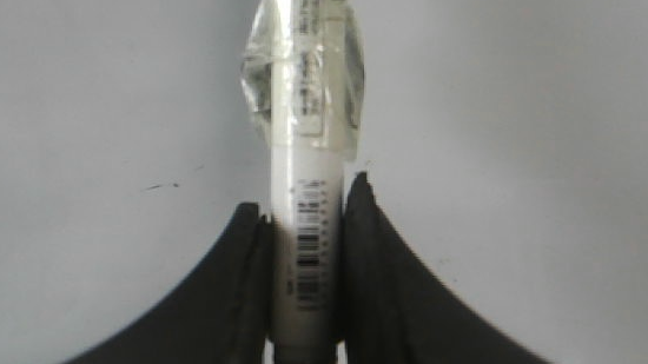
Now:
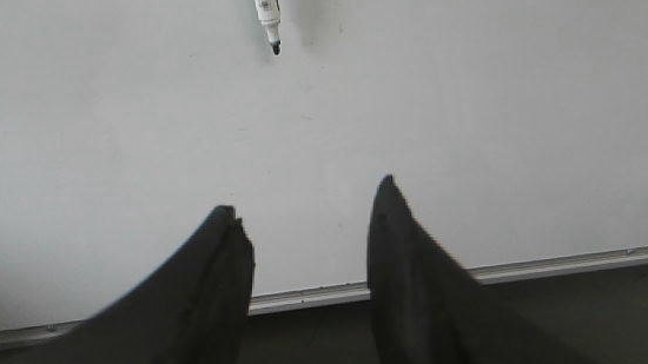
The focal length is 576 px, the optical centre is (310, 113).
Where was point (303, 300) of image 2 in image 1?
out of view
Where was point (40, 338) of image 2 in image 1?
out of view
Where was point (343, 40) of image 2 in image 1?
out of view
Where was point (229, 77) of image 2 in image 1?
out of view
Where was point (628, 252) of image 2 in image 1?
out of view
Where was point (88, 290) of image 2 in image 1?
out of view
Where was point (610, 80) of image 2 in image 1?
out of view
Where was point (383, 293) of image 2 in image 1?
on the gripper
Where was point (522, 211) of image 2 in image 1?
out of view
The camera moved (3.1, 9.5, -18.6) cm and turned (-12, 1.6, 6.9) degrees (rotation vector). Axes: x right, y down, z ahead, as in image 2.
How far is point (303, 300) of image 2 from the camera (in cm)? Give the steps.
Same point in image 1: out of view, so can't triangulate
Estimated depth ≈ 48.2 cm
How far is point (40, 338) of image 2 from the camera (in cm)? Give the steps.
Same point in image 1: out of view, so can't triangulate
Estimated depth ≈ 47.2 cm
